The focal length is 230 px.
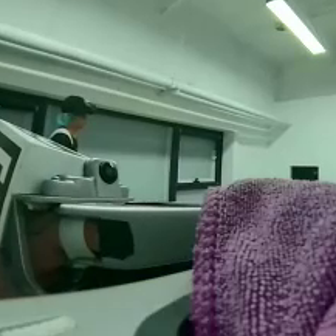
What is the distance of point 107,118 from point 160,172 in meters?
1.053

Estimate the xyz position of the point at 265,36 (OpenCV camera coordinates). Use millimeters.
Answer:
(1412, -2168, 3259)

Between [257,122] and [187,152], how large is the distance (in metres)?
1.365

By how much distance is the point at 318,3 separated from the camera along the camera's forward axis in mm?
2181

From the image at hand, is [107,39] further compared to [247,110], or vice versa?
[247,110]

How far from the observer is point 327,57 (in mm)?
3213

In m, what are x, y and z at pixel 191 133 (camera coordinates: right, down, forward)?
(0.355, -0.544, 3.874)

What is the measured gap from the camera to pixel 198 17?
10.322ft

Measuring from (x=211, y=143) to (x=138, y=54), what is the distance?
6.309 feet

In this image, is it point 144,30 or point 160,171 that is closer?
point 144,30

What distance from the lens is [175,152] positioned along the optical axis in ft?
12.213

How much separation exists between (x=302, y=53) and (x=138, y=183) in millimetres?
3565

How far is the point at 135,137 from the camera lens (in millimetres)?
3458

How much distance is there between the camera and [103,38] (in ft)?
8.498

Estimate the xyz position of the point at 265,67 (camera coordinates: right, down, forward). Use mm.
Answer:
(1711, -1932, 3956)

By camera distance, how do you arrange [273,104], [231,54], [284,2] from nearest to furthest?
[284,2]
[231,54]
[273,104]

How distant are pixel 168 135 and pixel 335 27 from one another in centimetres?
308.5

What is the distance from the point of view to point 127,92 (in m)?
2.891

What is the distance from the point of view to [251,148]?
13.608ft

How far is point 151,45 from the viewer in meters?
2.876

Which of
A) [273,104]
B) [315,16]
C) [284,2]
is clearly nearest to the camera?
[284,2]

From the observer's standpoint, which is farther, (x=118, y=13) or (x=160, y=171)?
(x=160, y=171)

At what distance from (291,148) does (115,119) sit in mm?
2964
